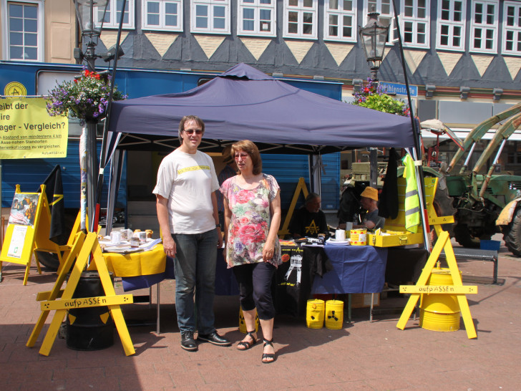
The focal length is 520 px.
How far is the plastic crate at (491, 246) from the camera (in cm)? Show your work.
Edge pixels: (479, 243), (500, 245)
True size: about 37.1 cm
Apparent size = sqrt((500 - 479)^2 + (245 - 243)^2) = 21 px
Depth = focal length * true size / apparent size = 520 * 37.1 / 21 = 918.7 cm
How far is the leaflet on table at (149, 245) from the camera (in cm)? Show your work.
Edge pixels: (142, 249), (161, 240)
True size: about 19.9 cm
Apparent size = sqrt((161 - 142)^2 + (249 - 240)^2) = 21 px
Depth = focal length * true size / apparent size = 520 * 19.9 / 21 = 492.8 cm
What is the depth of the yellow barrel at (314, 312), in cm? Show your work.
Edge pixels: (316, 298), (314, 328)
True size: about 29.2 cm
Apparent size = sqrt((316 - 314)^2 + (328 - 298)^2) = 30 px
Depth = focal length * true size / apparent size = 520 * 29.2 / 30 = 506.1 cm
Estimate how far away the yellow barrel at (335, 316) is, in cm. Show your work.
Edge pixels: (334, 299), (333, 329)
True size: about 29.2 cm
Apparent size = sqrt((334 - 333)^2 + (329 - 299)^2) = 30 px
Depth = focal length * true size / apparent size = 520 * 29.2 / 30 = 506.1 cm
